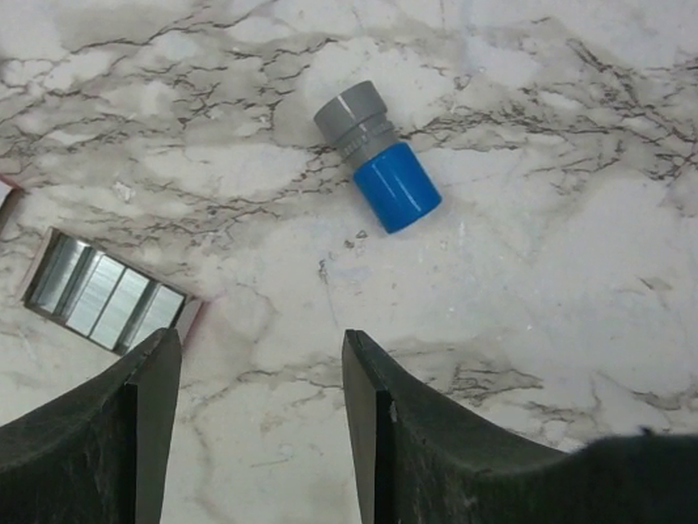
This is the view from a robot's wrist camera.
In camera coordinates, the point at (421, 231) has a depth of 26.3 centimetres.
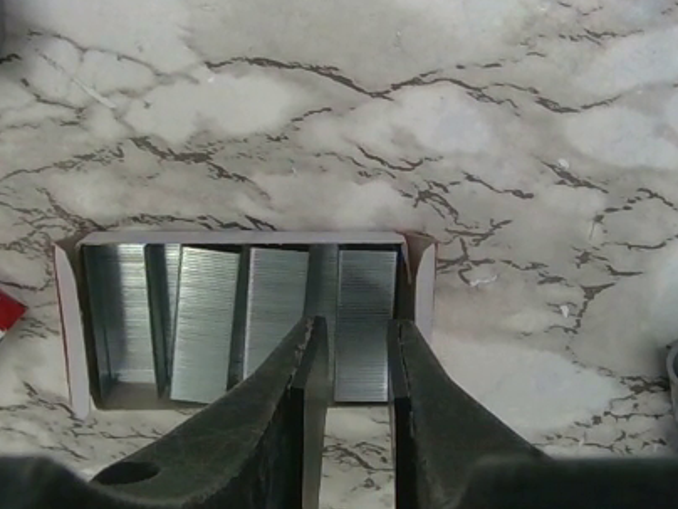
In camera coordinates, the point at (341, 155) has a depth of 15.4 centimetres.
